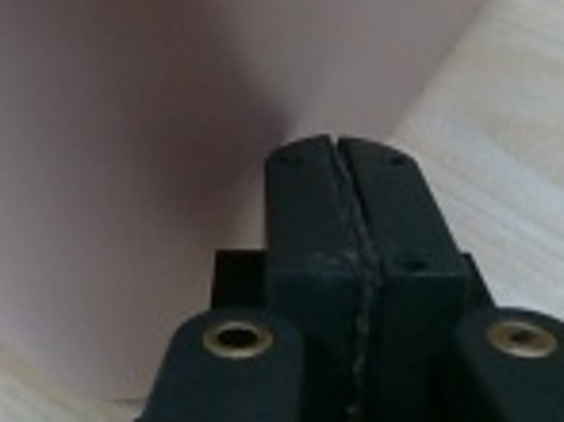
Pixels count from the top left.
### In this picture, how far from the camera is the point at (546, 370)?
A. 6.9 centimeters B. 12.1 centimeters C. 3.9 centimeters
A

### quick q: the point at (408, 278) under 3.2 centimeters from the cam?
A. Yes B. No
B

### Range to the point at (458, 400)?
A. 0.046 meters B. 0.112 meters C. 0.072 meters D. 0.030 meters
C

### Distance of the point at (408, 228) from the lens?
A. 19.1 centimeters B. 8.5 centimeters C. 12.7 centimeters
B

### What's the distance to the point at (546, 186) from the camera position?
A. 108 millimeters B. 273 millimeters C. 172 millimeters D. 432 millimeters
C

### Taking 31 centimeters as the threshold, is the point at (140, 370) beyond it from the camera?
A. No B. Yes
A

